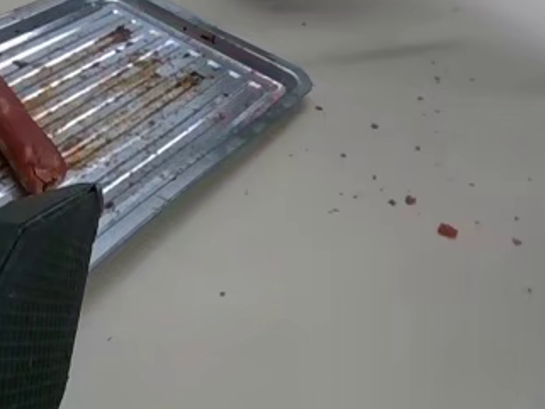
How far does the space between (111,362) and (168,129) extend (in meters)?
0.119

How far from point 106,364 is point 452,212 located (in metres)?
0.170

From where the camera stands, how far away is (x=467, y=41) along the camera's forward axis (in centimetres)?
43.8

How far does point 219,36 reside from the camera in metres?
0.354

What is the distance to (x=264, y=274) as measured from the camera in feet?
0.844

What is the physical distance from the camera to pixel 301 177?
302 mm

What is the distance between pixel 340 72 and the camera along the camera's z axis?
1.233 ft

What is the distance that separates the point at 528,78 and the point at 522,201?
129mm

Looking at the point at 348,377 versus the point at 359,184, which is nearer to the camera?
the point at 348,377

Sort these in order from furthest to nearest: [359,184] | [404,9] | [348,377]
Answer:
[404,9] → [359,184] → [348,377]

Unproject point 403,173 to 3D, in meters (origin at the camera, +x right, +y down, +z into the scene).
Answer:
(0.063, -0.015, 0.321)

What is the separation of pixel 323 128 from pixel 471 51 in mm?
154

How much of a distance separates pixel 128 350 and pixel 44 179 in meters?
0.072

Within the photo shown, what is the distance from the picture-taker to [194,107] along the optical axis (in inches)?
12.44

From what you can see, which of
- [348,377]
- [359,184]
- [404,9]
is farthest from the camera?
[404,9]

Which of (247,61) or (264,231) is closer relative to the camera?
(264,231)

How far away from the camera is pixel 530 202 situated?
0.325 m

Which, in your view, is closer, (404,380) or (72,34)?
(404,380)

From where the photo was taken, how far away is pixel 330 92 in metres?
0.358

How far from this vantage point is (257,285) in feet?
0.827

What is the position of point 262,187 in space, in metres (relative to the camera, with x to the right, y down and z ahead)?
(-0.005, -0.007, 0.291)

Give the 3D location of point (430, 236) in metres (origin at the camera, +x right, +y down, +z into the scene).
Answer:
(0.069, 0.014, 0.293)

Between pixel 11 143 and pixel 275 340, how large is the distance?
12.4 cm
